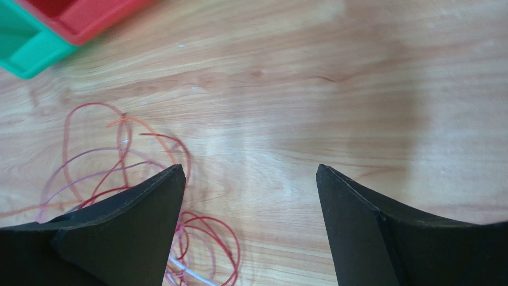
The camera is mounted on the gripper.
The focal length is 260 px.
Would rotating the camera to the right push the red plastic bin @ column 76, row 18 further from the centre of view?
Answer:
yes
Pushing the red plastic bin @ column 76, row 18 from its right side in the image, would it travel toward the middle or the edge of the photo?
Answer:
the edge
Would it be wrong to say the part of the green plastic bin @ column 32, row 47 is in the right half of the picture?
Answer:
yes
